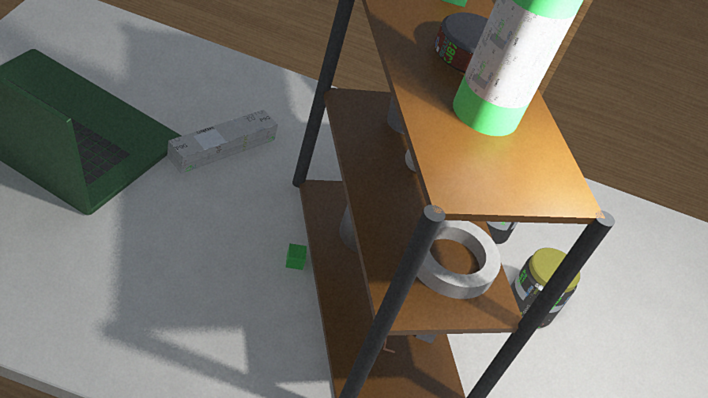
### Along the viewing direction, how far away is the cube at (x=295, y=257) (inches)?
44.3

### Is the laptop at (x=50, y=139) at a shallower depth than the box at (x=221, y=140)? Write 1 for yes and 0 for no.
1

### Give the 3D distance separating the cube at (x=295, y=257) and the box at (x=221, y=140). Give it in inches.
10.1

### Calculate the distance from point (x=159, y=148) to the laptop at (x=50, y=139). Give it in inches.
9.8

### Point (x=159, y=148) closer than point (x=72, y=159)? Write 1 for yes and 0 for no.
0

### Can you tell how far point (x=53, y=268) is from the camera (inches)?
41.1

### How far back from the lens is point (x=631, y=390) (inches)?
44.8

